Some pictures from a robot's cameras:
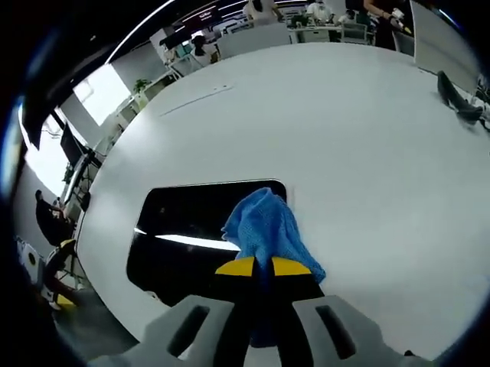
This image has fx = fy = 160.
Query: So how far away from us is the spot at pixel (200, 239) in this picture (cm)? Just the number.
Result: 16.1
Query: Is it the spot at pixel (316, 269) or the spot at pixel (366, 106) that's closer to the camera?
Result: spot at pixel (316, 269)
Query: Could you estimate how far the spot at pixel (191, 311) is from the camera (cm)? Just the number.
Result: 4.8
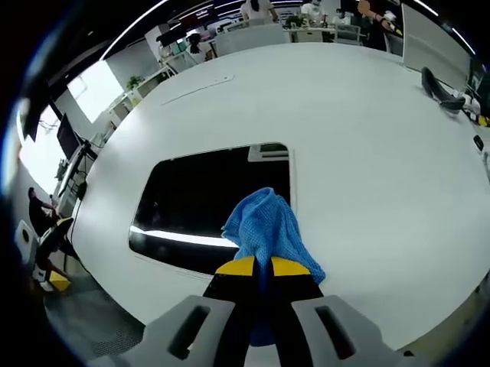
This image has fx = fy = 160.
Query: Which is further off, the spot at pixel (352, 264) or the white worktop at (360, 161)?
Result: white worktop at (360, 161)
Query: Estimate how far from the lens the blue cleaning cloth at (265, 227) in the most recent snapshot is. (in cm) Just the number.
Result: 11.7
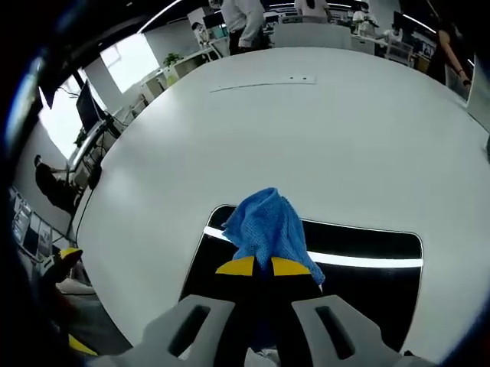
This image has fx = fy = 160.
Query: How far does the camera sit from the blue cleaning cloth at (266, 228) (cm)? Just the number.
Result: 11.5
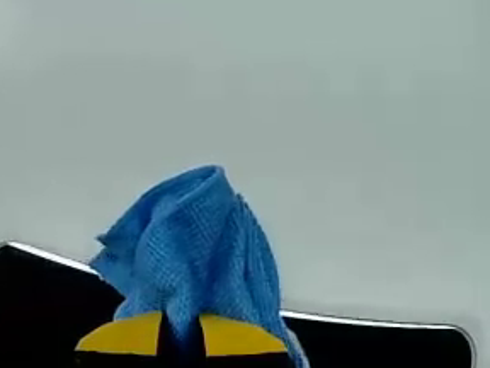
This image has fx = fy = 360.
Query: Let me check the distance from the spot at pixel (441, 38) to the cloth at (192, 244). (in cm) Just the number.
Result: 22.1
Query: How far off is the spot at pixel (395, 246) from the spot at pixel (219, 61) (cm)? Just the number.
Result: 14.1
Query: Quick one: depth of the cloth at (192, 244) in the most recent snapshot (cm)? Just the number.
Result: 11.7
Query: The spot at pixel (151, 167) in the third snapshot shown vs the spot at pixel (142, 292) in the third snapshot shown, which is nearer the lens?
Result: spot at pixel (142, 292) in the third snapshot shown
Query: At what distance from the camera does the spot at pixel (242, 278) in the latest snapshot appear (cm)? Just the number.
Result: 11.9
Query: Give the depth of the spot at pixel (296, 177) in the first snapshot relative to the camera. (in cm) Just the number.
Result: 17.3
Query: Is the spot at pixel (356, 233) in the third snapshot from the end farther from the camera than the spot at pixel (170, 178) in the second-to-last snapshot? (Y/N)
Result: N
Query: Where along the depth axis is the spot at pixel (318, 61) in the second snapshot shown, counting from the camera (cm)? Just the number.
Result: 38.9
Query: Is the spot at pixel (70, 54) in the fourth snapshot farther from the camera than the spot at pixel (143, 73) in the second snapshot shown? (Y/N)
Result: N
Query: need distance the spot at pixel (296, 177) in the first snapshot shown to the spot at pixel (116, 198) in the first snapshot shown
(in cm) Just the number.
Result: 40.9
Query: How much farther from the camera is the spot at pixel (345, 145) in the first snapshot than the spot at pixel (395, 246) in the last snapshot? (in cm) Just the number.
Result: 2.4
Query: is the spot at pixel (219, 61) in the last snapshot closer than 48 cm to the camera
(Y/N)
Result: Y
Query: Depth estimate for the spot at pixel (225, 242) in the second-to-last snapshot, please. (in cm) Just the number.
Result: 15.3
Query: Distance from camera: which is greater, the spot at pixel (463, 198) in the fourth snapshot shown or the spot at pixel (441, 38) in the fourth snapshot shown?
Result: spot at pixel (441, 38) in the fourth snapshot shown
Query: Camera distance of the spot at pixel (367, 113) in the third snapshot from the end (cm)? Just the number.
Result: 20.8
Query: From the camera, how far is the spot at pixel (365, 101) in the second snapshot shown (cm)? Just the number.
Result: 22.7
